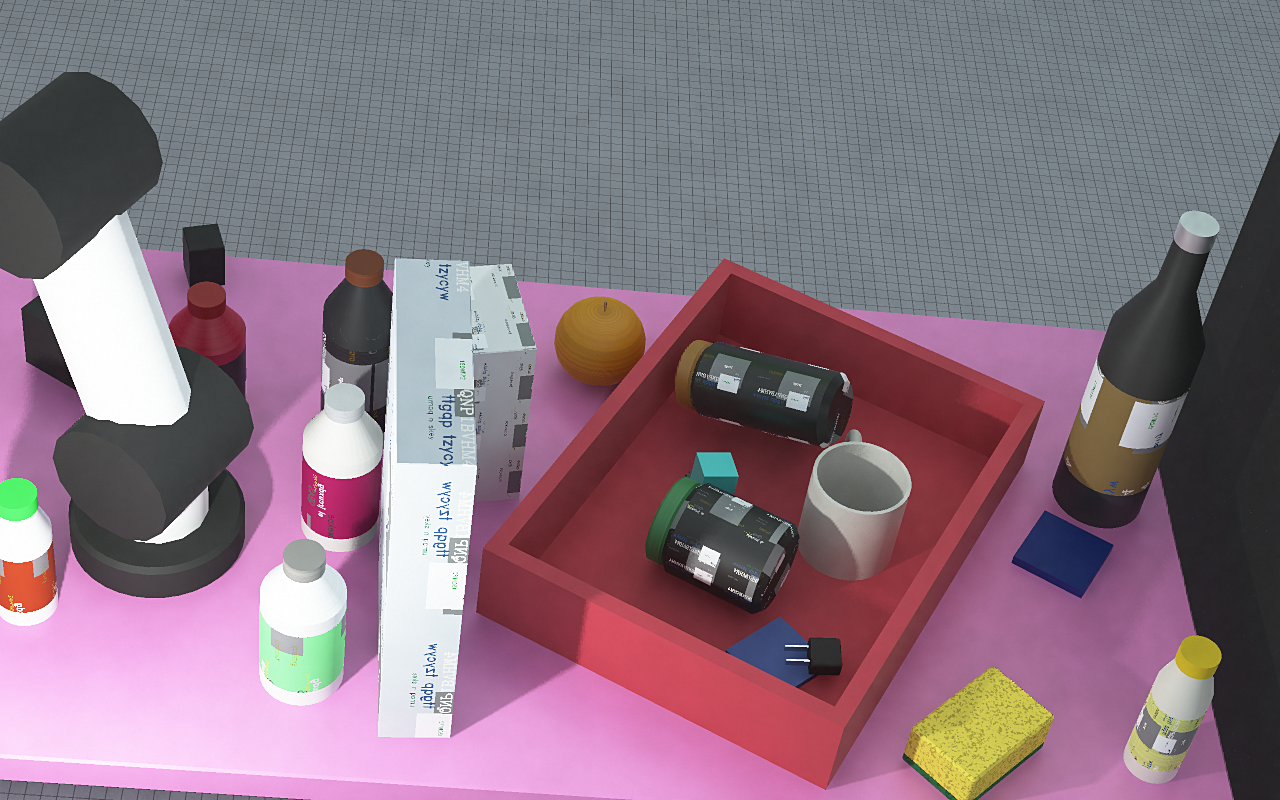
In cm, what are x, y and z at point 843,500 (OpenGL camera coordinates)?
(16.6, -8.2, -187.6)

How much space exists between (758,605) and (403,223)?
54.95 inches

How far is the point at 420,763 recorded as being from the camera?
1662 millimetres

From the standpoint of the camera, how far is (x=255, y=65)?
127.56 inches

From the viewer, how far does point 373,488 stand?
5.784 ft

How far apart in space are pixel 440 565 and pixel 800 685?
0.34m

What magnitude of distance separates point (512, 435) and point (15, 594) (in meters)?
0.39

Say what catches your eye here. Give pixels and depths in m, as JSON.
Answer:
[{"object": "block", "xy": [203, 254], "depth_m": 1.958}, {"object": "cube", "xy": [715, 470], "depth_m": 1.826}]

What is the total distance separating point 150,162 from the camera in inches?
62.50

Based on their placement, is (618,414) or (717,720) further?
(618,414)

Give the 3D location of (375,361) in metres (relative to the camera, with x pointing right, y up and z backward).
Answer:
(-0.209, 0.030, -1.823)

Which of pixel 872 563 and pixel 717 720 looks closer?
pixel 717 720

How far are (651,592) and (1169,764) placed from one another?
0.41m

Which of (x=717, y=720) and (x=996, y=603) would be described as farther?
(x=996, y=603)

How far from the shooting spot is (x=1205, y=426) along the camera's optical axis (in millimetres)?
2068

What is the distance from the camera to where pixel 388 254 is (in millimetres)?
2993

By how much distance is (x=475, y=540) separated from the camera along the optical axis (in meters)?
1.82

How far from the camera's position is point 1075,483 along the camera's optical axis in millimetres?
1894
